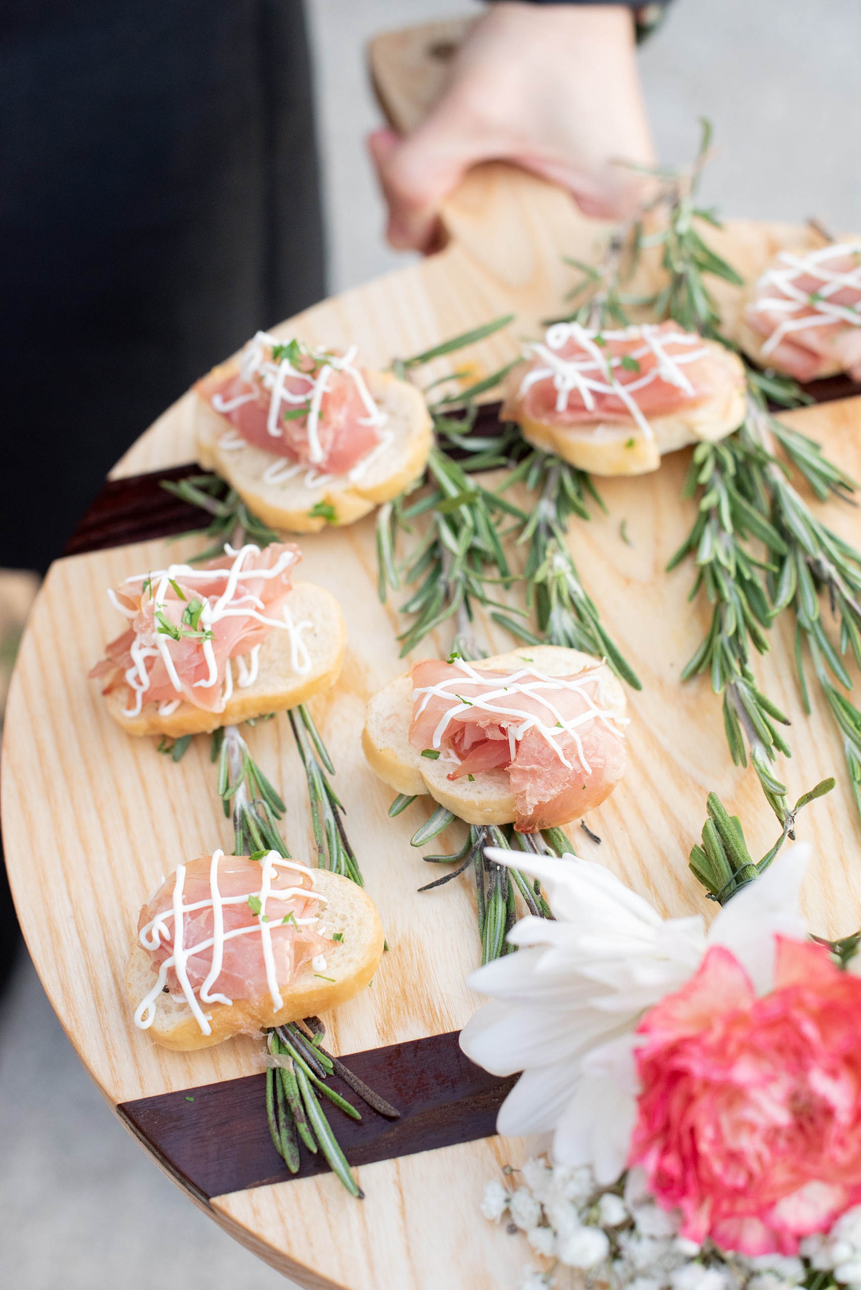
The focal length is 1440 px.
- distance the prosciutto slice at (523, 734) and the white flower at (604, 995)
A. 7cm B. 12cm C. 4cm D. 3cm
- A
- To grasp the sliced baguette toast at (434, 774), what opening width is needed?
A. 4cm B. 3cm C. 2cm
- A
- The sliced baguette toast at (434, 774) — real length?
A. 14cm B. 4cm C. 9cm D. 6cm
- D
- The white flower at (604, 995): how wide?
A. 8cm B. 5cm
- A
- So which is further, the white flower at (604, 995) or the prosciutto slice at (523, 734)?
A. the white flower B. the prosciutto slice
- B
